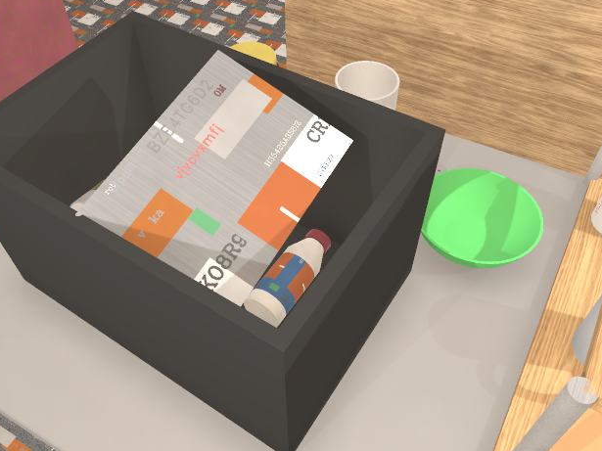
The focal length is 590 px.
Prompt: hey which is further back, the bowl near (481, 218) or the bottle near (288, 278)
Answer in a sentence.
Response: Measured from the camera, the farther of the bowl near (481, 218) and the bottle near (288, 278) is the bowl.

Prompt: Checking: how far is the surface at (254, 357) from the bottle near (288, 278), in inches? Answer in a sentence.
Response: The straight-line distance between the surface at (254, 357) and the bottle near (288, 278) is 8.4 inches.

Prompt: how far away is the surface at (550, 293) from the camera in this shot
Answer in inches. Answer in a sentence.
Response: The surface at (550, 293) appears at a camera distance of 26.4 inches.

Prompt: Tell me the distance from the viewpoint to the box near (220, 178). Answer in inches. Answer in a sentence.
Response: From the lens, the box near (220, 178) is about 20.0 inches away.

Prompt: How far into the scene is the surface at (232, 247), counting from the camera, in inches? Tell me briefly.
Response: The camera depth at the surface at (232, 247) is 19.3 inches.

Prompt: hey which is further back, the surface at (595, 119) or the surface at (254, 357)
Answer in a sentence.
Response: Of the surface at (595, 119) and the surface at (254, 357), the one sitting further away is the surface at (595, 119).

